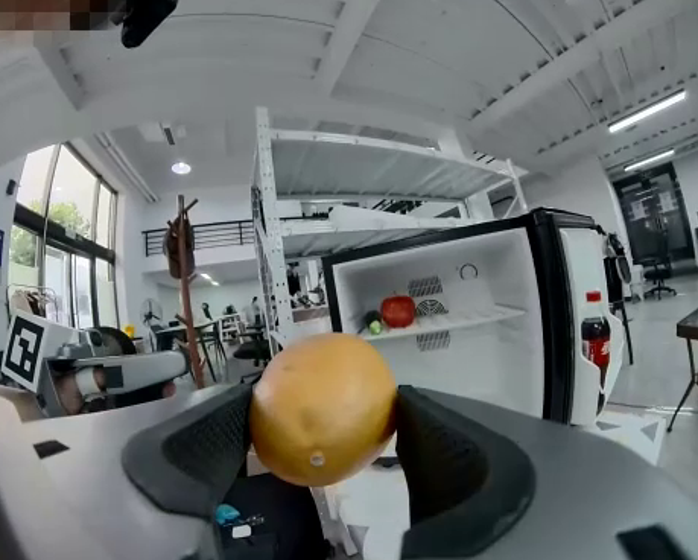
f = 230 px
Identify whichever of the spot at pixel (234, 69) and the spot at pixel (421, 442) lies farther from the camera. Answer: the spot at pixel (234, 69)
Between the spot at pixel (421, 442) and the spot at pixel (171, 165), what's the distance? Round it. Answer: 6.5 meters
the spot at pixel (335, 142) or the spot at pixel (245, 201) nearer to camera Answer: the spot at pixel (335, 142)
